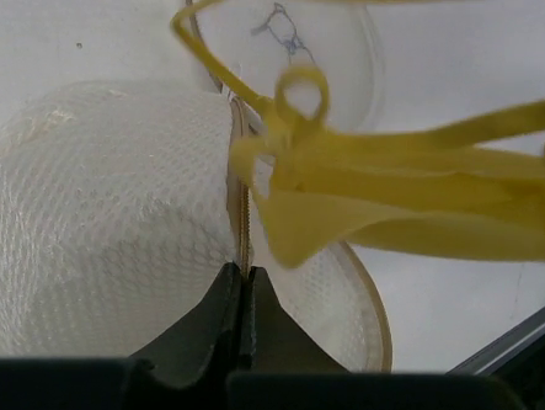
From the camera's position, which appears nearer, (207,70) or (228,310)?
(228,310)

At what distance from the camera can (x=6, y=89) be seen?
0.761 feet

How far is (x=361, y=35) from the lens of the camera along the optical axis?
0.362 metres

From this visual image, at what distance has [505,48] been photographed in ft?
1.529

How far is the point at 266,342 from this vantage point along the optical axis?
8.5cm

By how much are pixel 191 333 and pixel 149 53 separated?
0.719ft

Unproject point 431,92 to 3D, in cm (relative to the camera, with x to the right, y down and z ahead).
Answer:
(13.1, -9.3, 40.2)

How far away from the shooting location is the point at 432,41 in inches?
16.04

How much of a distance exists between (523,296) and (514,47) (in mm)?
242

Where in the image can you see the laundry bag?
(85,216)

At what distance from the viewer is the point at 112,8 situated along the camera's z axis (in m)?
0.263

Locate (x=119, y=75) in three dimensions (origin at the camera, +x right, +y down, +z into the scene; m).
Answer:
(-0.083, -0.070, 0.262)

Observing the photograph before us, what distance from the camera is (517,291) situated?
45.4 centimetres

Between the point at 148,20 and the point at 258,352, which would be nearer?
the point at 258,352

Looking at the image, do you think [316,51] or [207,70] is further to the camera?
[316,51]

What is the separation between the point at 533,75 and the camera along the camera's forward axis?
1.610ft

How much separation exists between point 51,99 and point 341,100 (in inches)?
7.61

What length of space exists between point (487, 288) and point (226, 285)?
14.64 inches
